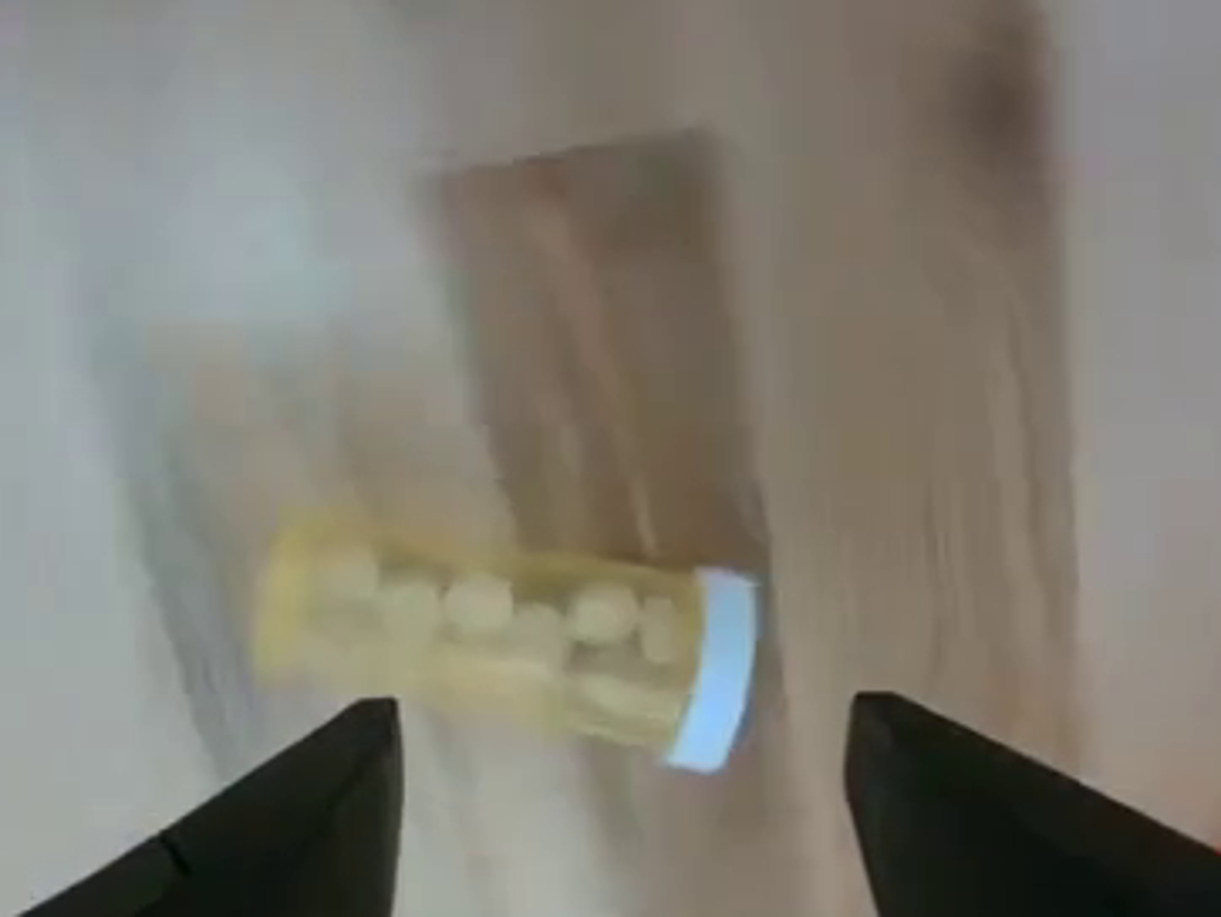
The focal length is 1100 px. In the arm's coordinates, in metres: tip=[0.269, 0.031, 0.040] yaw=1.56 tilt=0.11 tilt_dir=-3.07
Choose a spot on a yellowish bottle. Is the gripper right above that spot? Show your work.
Yellowish bottle: pixel (585, 645)
Spot straight below the gripper: (599, 610)
Offset right in the picture ≈ -0.002 m
Offset up in the picture ≈ -0.005 m
Picture right, in the arm's axes = (cos(yaw), sin(yaw)) = (cos(1.56), sin(1.56)) = (0.011, 1.000)
Picture up, in the arm's axes = (-sin(yaw), cos(yaw)) = (-1.000, 0.011)
Move = offset right × picture right + offset up × picture up = -0.002 × (0.011, 1.000) + (-0.005) × (-1.000, 0.011) = (0.005, -0.002) m
New position = tip + move = (0.269, 0.031) + (0.005, -0.002) = (0.274, 0.029) m
Length of the move = √(0.005² + (-0.002)²) = 0.005 m
Lined up (within 0.02 m)? 0.005 < 0.02, so yes
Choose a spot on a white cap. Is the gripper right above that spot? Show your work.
White cap: pixel (720, 699)
Spot straight below the gripper: (599, 610)
Offset right in the picture ≈ 0.017 m
Offset up in the picture ≈ -0.012 m
Picture right, in the arm's axes = (cos(yaw), sin(yaw)) = (cos(1.56), sin(1.56)) = (0.011, 1.000)
Picture up, in the arm's axes = (-sin(yaw), cos(yaw)) = (-1.000, 0.011)
Move = offset right × picture right + offset up × picture up = 0.017 × (0.011, 1.000) + (-0.012) × (-1.000, 0.011) = (0.012, 0.017) m
New position = tip + move = (0.269, 0.031) + (0.012, 0.017) = (0.281, 0.048) m
Length of the move = √(0.012² + 0.017²) = 0.021 m
Lined up (within 0.02 m)? 0.021 ≥ 0.02, so no
